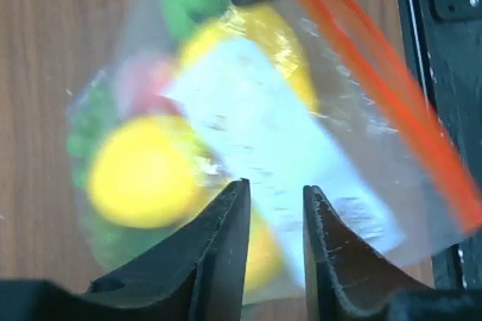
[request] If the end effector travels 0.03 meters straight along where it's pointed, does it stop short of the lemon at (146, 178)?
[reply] Yes
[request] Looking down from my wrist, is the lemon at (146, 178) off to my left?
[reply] Yes
